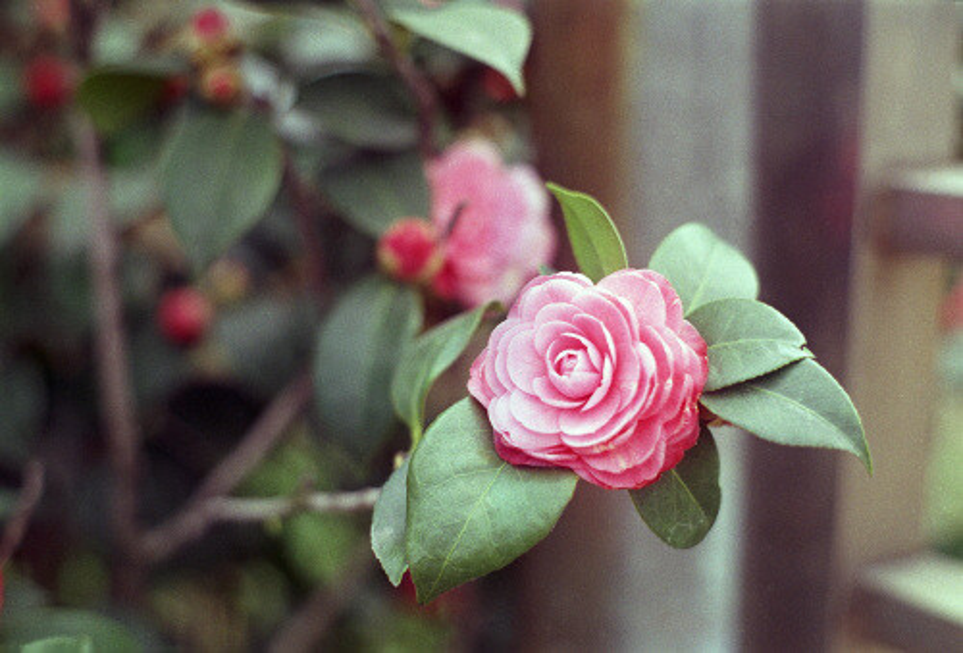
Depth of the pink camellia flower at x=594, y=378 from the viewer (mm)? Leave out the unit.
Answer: 435
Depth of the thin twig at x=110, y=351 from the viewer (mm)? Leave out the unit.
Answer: 678
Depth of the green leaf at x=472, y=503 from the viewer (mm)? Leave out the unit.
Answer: 432
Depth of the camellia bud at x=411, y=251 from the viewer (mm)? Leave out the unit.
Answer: 603
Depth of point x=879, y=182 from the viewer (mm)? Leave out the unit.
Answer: 634
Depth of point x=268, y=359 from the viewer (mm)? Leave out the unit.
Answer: 733
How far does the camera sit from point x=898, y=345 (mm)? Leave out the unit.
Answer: 652
